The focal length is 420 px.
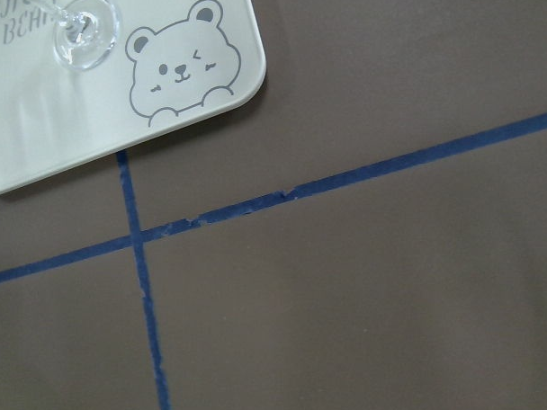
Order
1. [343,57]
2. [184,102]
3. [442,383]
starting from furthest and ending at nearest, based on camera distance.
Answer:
[184,102], [343,57], [442,383]

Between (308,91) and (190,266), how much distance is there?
6.51 inches

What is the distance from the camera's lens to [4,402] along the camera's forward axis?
1.210ft

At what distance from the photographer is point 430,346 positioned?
0.914ft

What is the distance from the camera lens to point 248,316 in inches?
12.39

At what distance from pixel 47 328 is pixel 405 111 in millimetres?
347

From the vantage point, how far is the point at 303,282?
306mm

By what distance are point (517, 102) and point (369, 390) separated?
219 mm

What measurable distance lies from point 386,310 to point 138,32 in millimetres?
308

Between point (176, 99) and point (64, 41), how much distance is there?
0.134 meters

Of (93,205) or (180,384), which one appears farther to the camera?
(93,205)

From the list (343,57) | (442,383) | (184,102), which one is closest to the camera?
(442,383)

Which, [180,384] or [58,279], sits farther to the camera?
[58,279]

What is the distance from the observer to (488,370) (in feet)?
0.878

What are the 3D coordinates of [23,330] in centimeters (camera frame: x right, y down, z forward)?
(-22.4, 11.2, 37.0)

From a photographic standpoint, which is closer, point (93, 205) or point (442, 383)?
point (442, 383)

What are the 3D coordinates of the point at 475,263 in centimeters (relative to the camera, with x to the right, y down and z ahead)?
(13.3, 3.9, 27.6)

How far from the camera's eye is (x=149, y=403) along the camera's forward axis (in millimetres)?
330

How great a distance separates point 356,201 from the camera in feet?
0.985

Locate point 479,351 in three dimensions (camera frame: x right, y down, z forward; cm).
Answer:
(13.3, 9.5, 27.0)

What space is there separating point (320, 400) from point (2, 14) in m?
0.461

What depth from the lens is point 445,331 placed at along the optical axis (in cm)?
27.7

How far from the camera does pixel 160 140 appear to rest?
349mm
